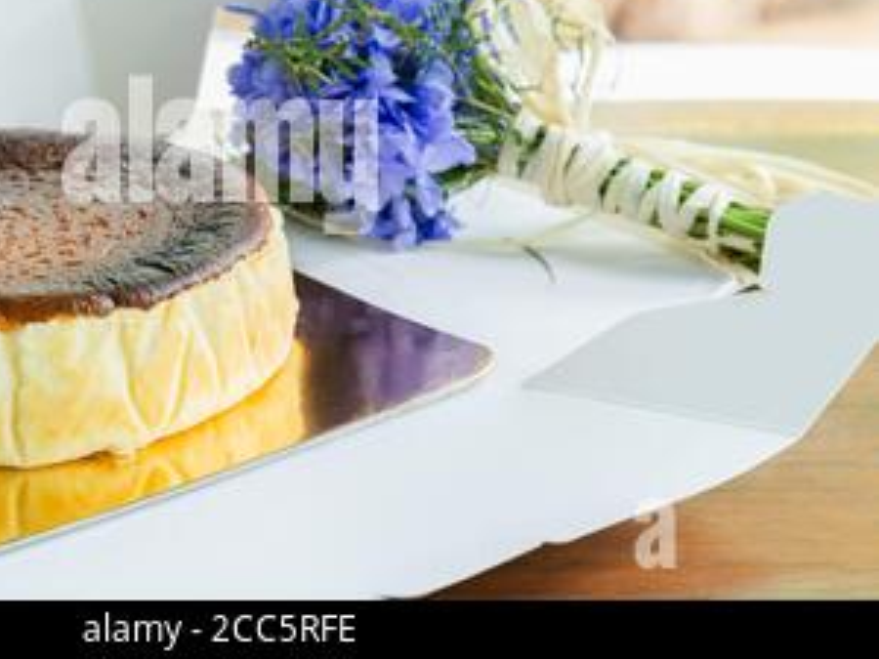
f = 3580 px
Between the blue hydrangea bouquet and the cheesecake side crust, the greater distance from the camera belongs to the blue hydrangea bouquet.
